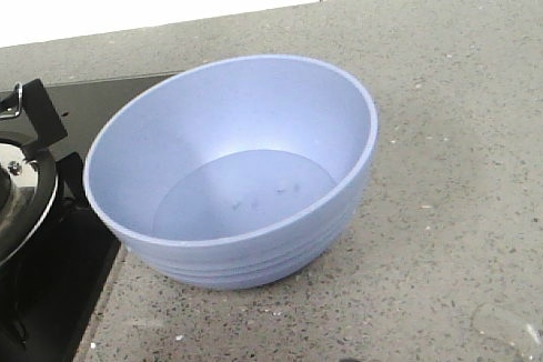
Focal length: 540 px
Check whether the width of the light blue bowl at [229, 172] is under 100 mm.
no
